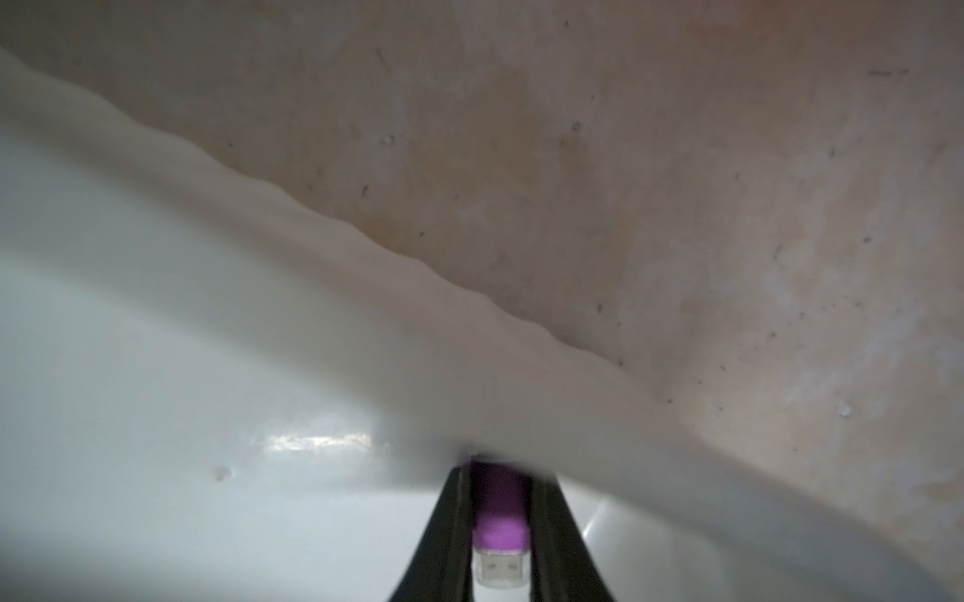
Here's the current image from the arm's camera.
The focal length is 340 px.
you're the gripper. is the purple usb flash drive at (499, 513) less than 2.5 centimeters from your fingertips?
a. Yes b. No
a. Yes
